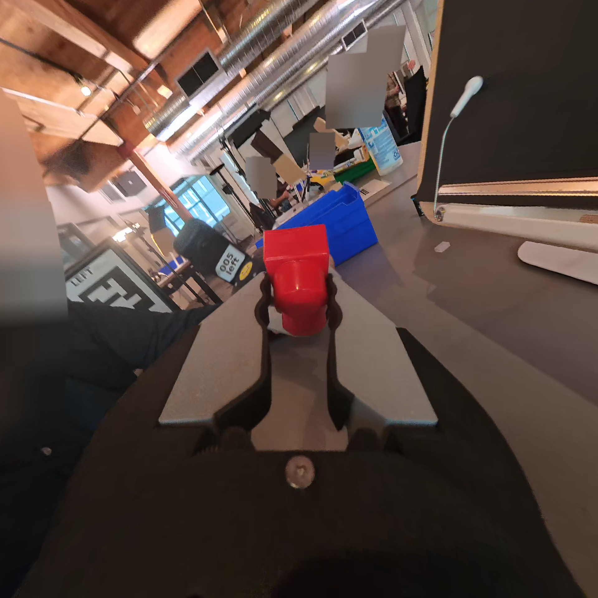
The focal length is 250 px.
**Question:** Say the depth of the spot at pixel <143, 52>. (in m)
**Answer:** 3.62

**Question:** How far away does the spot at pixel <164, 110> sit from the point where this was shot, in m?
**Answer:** 3.83

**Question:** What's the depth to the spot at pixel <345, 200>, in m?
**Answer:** 0.62

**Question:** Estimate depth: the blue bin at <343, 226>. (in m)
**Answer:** 0.45

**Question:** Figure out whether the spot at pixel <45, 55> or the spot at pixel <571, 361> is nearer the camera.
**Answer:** spot at pixel <571, 361>

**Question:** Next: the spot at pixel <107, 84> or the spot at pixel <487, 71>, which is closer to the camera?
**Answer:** spot at pixel <487, 71>

